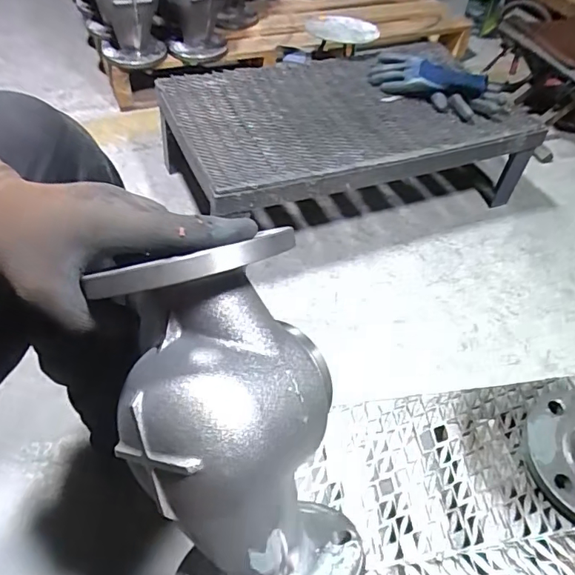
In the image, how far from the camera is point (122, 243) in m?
0.307

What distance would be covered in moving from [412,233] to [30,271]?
0.873 m

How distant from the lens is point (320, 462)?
0.529m

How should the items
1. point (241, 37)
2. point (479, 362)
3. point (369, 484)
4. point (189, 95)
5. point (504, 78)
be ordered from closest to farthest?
point (369, 484) < point (479, 362) < point (189, 95) < point (241, 37) < point (504, 78)

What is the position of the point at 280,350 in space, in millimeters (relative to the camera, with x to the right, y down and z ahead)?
(-5, 45, 357)

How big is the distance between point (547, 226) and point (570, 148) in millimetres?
368

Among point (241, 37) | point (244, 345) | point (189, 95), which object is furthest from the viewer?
point (241, 37)

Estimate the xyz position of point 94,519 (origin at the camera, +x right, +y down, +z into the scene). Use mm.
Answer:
(-262, 316, 675)

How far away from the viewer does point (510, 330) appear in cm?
91.9

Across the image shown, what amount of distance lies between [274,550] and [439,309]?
2.171 feet

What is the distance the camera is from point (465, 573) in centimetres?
47.4

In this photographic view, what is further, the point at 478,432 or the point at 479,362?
the point at 479,362

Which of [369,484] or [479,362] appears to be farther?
[479,362]

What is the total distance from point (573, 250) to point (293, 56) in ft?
2.629

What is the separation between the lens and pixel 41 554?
646 millimetres

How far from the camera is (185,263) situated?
0.292 m

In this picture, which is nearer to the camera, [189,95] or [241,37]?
[189,95]

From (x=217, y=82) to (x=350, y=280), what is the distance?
19.47 inches

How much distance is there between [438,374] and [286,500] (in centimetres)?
55.3

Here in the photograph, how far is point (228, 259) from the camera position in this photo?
0.302 metres

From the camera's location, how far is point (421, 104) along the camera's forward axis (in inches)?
40.97

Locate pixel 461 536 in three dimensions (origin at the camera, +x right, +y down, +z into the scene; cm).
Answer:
(17.3, 24.7, 49.3)

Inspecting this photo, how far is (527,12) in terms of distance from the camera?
5.384ft
